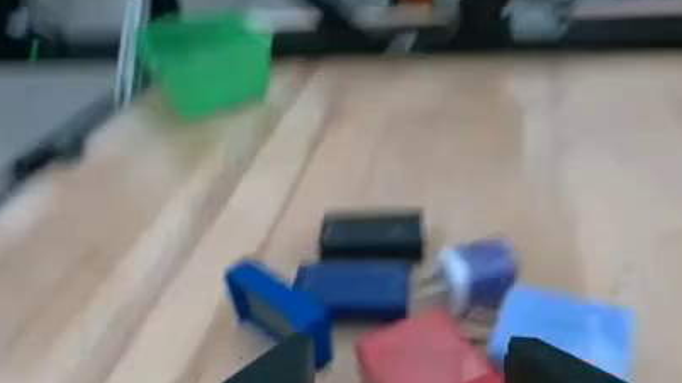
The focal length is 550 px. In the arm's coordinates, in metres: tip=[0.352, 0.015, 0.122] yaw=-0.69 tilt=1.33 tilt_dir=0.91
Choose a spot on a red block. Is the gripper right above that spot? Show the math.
Red block: pixel (431, 382)
Going straight down, the gripper lands: below the image
Gap right in the image: about 0.014 m
Gap up in the image: about 0.075 m
Image right, in the arm's axes = (cos(yaw), sin(yaw)) = (cos(-0.69), sin(-0.69)) = (0.771, -0.637)
Image up, in the arm's axes = (-sin(yaw), cos(yaw)) = (0.637, 0.771)
Move = gap right * image right + gap up * image up = 0.014 * (0.771, -0.637) + 0.075 * (0.637, 0.771) = (0.059, 0.049) m
New position = tip + move = (0.352, 0.015) + (0.059, 0.049) = (0.411, 0.064) m
Distance to move = sqrt(0.059^2 + 0.049^2) = 0.077 m
Lined up (within 0.02 m)? 0.077 >= 0.02, so no
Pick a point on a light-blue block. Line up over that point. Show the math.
Light-blue block: pixel (582, 326)
Going straight down, the gripper lands: below the image
Gap right in the image: about 0.080 m
Gap up in the image: about 0.099 m
Image right, in the arm's axes = (cos(yaw), sin(yaw)) = (cos(-0.69), sin(-0.69)) = (0.771, -0.637)
Image up, in the arm's axes = (-sin(yaw), cos(yaw)) = (0.637, 0.771)
Move = gap right * image right + gap up * image up = 0.080 * (0.771, -0.637) + 0.099 * (0.637, 0.771) = (0.125, 0.025) m
New position = tip + move = (0.352, 0.015) + (0.125, 0.025) = (0.477, 0.040) m
Distance to move = sqrt(0.125^2 + 0.025^2) = 0.127 m
Lined up already (within 0.02 m)? 0.127 >= 0.02, so no
